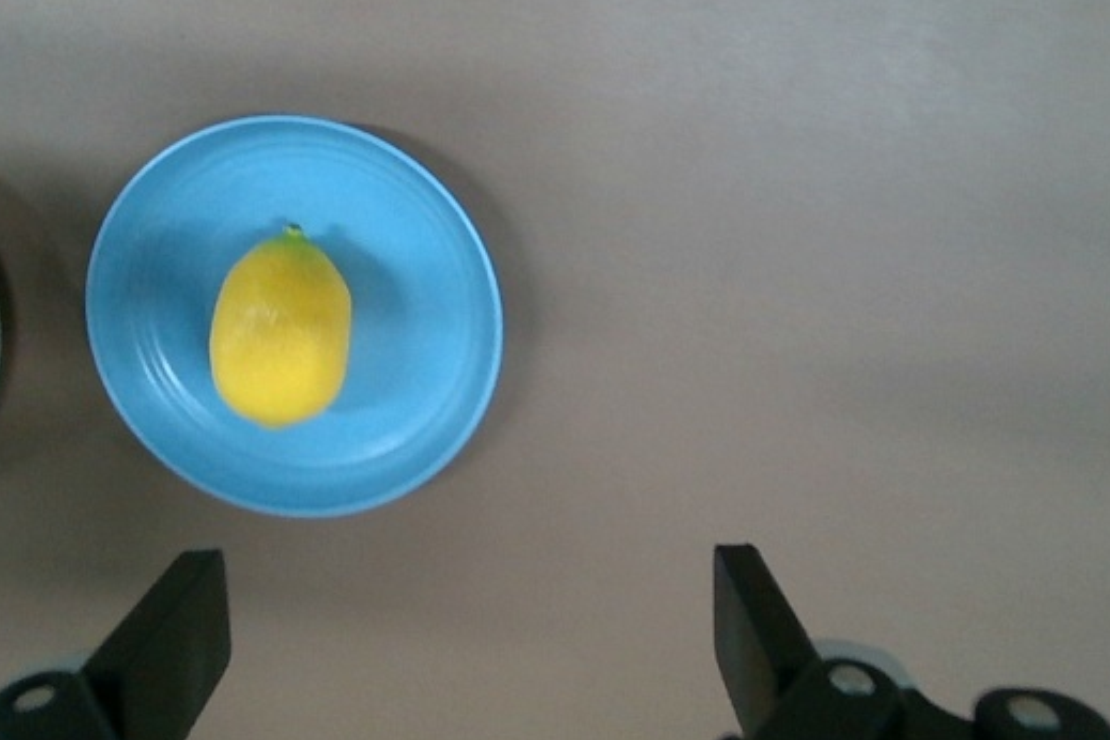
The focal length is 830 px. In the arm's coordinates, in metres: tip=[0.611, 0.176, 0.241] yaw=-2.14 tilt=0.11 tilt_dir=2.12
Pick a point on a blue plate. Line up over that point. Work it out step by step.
Blue plate: pixel (253, 176)
Going straight down, the gripper lands at: (524, 268)
Offset right in the picture ≈ -0.128 m
Offset up in the picture ≈ 0.048 m
Picture right, in the arm's axes = (cos(yaw), sin(yaw)) = (cos(-2.14), sin(-2.14)) = (-0.539, -0.842)
Picture up, in the arm's axes = (-sin(yaw), cos(yaw)) = (0.842, -0.539)
Move = offset right × picture right + offset up × picture up = -0.128 × (-0.539, -0.842) + 0.048 × (0.842, -0.539) = (0.109, 0.082) m
New position = tip + move = (0.611, 0.176) + (0.109, 0.082) = (0.720, 0.258) m
Distance to move = √(0.109² + 0.082²) = 0.136 m
Already lined up (within 0.02 m)? 0.136 ≥ 0.02, so no
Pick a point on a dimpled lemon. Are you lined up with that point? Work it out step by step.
Dimpled lemon: pixel (281, 317)
Going straight down, the gripper lands at: (524, 268)
Offset right in the picture ≈ -0.101 m
Offset up in the picture ≈ -0.007 m
Picture right, in the arm's axes = (cos(yaw), sin(yaw)) = (cos(-2.14), sin(-2.14)) = (-0.539, -0.842)
Picture up, in the arm's axes = (-sin(yaw), cos(yaw)) = (0.842, -0.539)
Move = offset right × picture right + offset up × picture up = -0.101 × (-0.539, -0.842) + (-0.007) × (0.842, -0.539) = (0.049, 0.089) m
New position = tip + move = (0.611, 0.176) + (0.049, 0.089) = (0.660, 0.265) m
Distance to move = √(0.049² + 0.089²) = 0.102 m
Lined up (within 0.02 m)? 0.102 ≥ 0.02, so no
